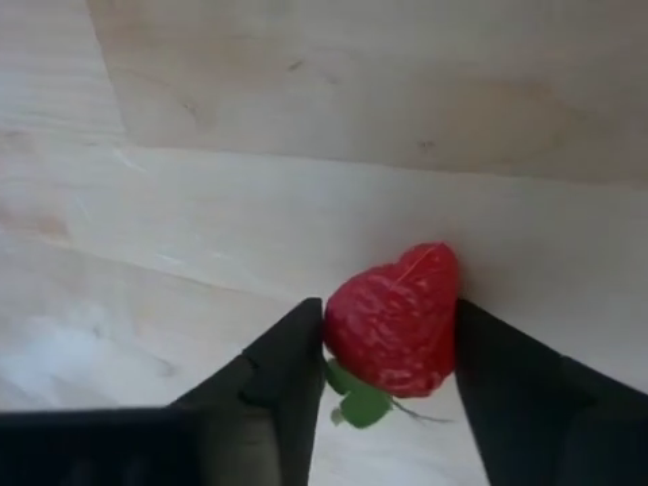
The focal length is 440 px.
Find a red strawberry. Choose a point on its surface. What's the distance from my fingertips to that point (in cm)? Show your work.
Where the fingertips would meet: pixel (393, 323), depth ~ 11.0 cm
Red strawberry: pixel (390, 309), depth ~ 9.1 cm
Forward = object depth - fingertip depth = 9.1 - 11.0 = -1.9 cm
Right of the fingertips ~ -0.2 cm
Down from the fingertips ~ -0.6 cm
Total distance = sqrt(forward**2 + right**2 + down**2) = sqrt((-1.9)**2 + (-0.2)**2 + (-0.6)**2) = 2.0 cm
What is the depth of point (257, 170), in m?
0.115
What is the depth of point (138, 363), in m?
0.195
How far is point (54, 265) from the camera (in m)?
0.187
